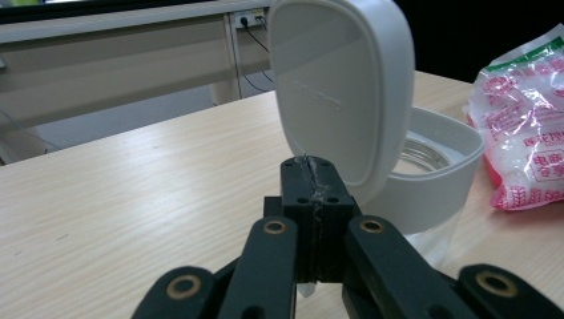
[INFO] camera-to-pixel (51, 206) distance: 29.5 centimetres.
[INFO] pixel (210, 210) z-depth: 27.2 centimetres.
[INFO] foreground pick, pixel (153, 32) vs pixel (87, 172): Pixel (87, 172).
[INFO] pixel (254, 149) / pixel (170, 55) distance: 131.1 centimetres.
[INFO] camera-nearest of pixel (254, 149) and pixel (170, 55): Pixel (254, 149).
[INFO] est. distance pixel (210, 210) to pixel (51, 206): 17.3 centimetres.
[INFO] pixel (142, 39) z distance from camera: 136.1 centimetres.
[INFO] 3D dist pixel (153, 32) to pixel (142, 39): 5.9 centimetres.
